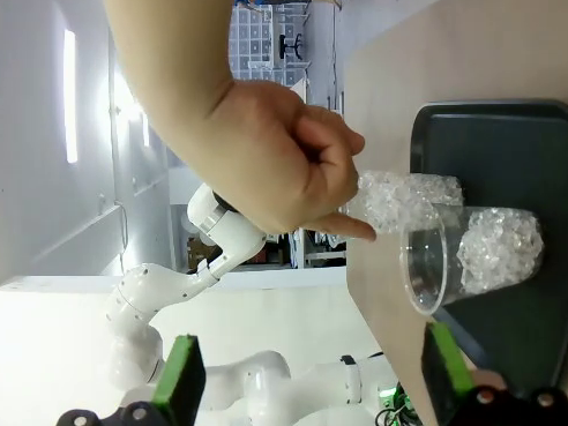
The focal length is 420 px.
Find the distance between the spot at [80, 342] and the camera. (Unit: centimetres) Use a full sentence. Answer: The spot at [80, 342] has a depth from the camera of 107.7cm.
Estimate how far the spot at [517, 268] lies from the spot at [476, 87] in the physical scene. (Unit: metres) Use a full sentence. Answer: The distance of the spot at [476, 87] from the spot at [517, 268] is about 0.246m.
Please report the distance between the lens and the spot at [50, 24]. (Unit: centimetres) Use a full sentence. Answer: The range from the camera to the spot at [50, 24] is 199.2cm.
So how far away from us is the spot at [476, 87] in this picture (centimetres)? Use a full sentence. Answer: The range from the camera to the spot at [476, 87] is 44.2cm.
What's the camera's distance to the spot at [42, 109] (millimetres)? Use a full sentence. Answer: The depth of the spot at [42, 109] is 1986mm.
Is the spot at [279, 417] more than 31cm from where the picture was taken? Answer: Yes
